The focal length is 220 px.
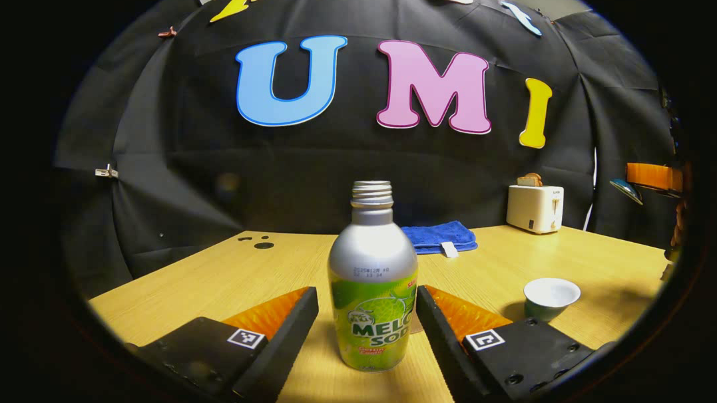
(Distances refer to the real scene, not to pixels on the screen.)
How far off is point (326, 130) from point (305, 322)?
49.9 cm

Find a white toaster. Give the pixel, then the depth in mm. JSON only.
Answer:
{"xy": [535, 207], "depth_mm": 469}

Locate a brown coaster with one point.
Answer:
[415, 326]

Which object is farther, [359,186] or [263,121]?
[263,121]

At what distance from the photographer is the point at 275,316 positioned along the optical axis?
0.334 ft

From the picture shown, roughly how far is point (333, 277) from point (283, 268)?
11.36 inches

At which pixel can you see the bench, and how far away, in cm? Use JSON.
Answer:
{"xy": [277, 267], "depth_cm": 37.3}

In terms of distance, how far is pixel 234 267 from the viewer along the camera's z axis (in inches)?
13.98

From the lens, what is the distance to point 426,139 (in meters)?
0.52

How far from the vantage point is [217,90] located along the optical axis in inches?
18.44

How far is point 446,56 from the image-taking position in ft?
1.44

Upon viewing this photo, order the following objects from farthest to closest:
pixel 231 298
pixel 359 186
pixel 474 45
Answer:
pixel 474 45 → pixel 231 298 → pixel 359 186

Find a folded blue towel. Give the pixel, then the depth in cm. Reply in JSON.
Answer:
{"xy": [439, 237], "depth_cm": 48.8}

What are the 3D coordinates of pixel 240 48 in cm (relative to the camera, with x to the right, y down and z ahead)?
(-38.8, -53.9, 42.3)

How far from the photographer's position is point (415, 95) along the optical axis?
48.3 centimetres

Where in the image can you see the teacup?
(550, 298)

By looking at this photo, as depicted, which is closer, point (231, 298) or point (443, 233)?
point (231, 298)

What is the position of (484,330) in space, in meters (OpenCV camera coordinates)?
(0.062, 0.076, 0.074)

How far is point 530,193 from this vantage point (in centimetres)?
48.7

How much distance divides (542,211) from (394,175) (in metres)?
0.47

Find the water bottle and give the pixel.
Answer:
[373, 294]

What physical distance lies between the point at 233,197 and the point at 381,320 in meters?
0.62

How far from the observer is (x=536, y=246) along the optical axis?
0.37 m
